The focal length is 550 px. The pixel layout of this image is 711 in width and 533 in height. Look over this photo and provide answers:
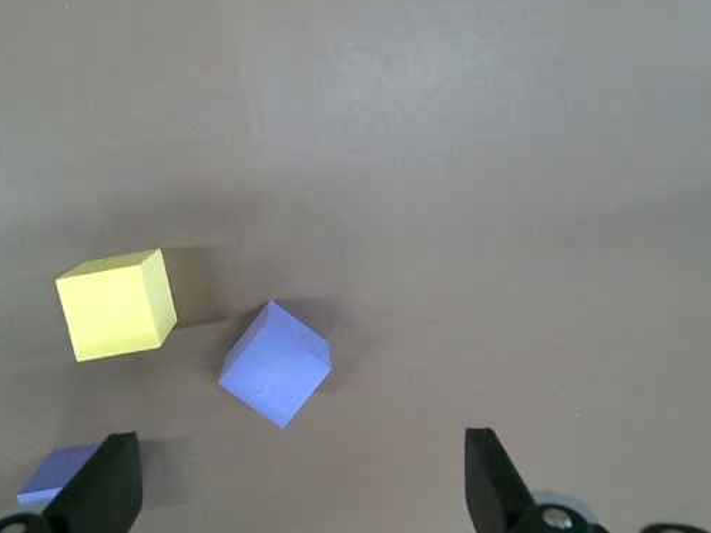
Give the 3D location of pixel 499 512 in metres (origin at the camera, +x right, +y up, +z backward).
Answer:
(0.031, -0.052, -0.120)

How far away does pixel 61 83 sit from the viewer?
0.402 metres

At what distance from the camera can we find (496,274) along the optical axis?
0.470m

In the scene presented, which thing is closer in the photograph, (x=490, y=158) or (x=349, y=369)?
(x=490, y=158)

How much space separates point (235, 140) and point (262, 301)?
132 millimetres

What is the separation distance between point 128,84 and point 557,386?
1.439 feet

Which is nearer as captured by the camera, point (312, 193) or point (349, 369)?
point (312, 193)

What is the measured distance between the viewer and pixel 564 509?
10.8 cm

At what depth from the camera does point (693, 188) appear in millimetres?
470

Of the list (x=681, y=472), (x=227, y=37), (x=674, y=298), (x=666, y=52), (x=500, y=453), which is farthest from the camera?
(x=681, y=472)

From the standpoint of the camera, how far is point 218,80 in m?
0.413

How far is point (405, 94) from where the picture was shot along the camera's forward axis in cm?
42.9

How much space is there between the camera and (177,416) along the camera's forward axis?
1.543 ft

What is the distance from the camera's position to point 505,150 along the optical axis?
1.467 feet

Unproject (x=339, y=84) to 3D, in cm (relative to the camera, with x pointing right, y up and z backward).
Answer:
(-1.2, 14.2, -42.3)

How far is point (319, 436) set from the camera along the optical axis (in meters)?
0.488

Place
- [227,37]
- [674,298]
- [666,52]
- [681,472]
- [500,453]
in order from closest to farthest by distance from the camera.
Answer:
[500,453] < [227,37] < [666,52] < [674,298] < [681,472]

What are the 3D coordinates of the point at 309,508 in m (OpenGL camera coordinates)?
(-0.041, -0.216, -0.502)

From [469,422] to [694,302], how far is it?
0.738ft

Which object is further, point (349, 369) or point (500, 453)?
point (349, 369)

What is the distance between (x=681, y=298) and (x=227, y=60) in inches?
17.12

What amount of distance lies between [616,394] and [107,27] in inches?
20.63

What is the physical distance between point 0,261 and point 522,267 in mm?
425
